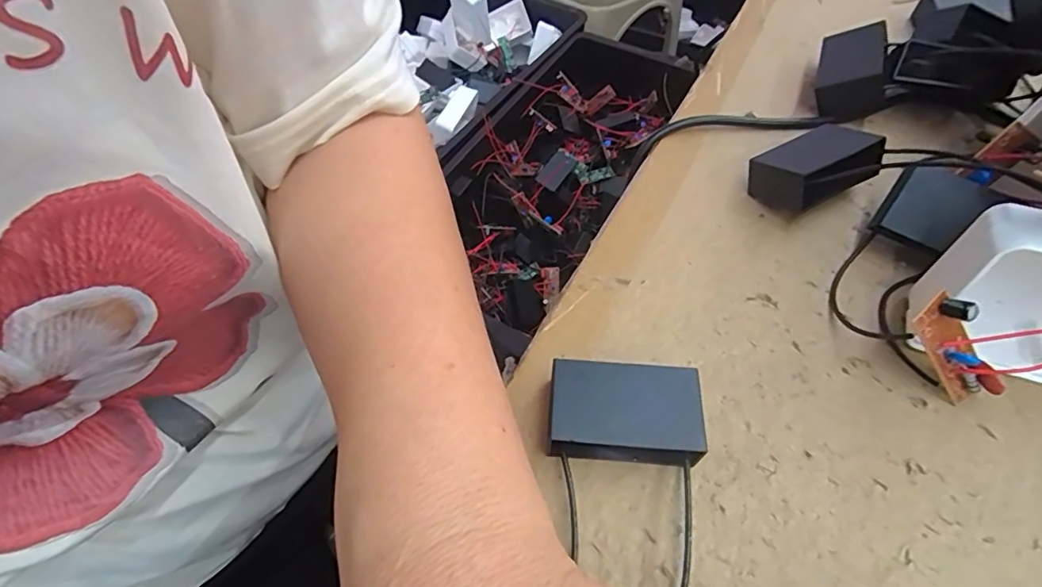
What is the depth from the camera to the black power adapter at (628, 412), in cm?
17.6
